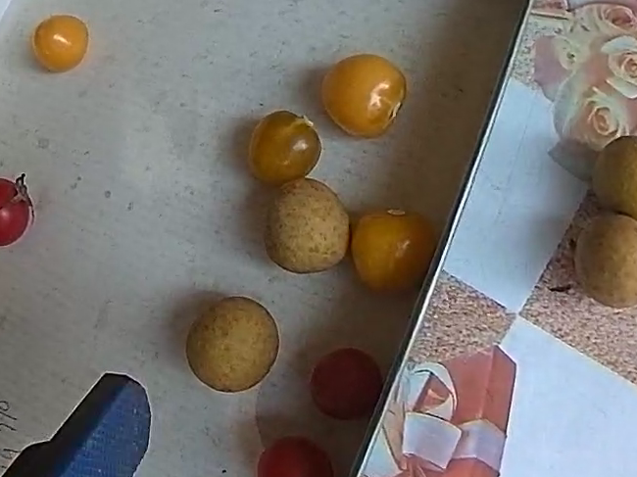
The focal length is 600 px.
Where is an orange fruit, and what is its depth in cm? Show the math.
Pixel: (363, 89)
Edge pixels: (337, 124), (389, 61)
Apparent size = √((389 - 337)² + (124 - 61)²) = 82 px
Actual size ≈ 2.4 cm
Distance = focal length · actual size / apparent size = 600 · 2.4 / 82 = 17.6 cm
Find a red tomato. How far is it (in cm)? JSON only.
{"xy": [292, 470], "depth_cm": 15.3}
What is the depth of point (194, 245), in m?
0.183
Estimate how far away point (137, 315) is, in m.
0.179
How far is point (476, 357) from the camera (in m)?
0.176
